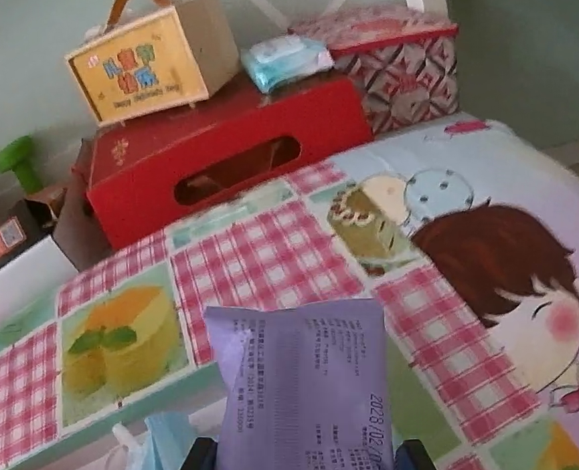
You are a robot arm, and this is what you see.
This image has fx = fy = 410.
<question>Can you tell how far the point at (523, 397) is from the camera? [cm]</question>
<answer>The depth is 17.3 cm.</answer>
<question>If you stretched a string from the point at (4, 145) straight to the purple wipes pack at (303, 416), how long would it be? [cm]</question>
<answer>The distance is about 70.0 cm.</answer>
<question>Is the purple wipes pack at (303, 416) in front of the point at (533, 295), as seen from the camera?</question>
<answer>Yes.</answer>
<question>I want to know how far the point at (209, 132) is from the camera. [cm]</question>
<answer>43.4 cm from the camera.</answer>
<question>How much distance separates the camera from the point at (118, 61)? [cm]</question>
<answer>Close to 46.6 cm.</answer>
